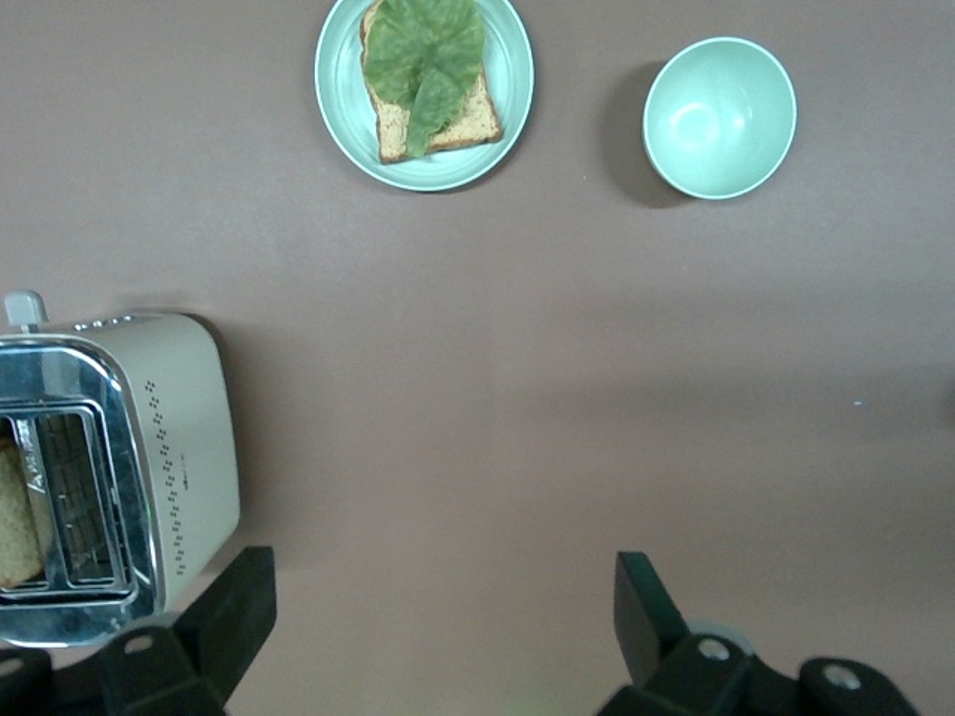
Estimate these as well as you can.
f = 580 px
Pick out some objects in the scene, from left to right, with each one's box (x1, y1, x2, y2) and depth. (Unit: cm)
- white silver toaster: [0, 292, 239, 647]; 42.3 cm
- bread slice: [0, 439, 43, 588]; 43.6 cm
- mint green plate: [315, 0, 534, 191]; 53.3 cm
- bread slice: [360, 0, 503, 164]; 52.9 cm
- green lettuce leaf: [363, 0, 485, 157]; 51.1 cm
- mint green bowl: [643, 37, 797, 200]; 54.1 cm

